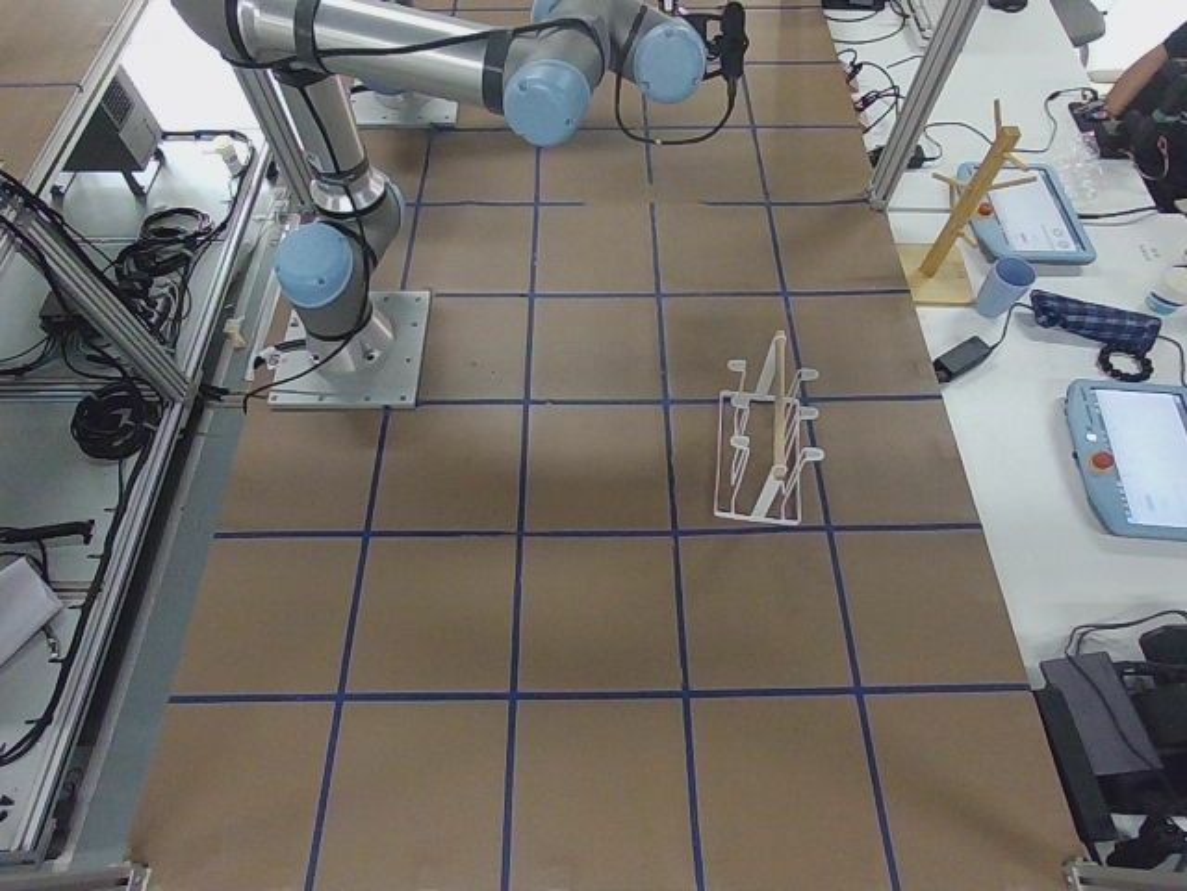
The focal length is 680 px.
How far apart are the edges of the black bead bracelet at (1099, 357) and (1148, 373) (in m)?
0.090
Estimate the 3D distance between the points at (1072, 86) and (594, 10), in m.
1.649
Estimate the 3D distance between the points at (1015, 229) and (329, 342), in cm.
138.9
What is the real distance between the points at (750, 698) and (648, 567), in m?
0.230
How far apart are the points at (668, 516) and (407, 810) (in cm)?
53.8
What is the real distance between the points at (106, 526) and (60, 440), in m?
0.325
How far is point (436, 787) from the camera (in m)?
0.889
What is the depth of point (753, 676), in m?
0.953
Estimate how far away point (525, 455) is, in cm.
112.7
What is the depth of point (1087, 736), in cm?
91.2
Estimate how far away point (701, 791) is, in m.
0.886
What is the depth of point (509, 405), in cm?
117.8
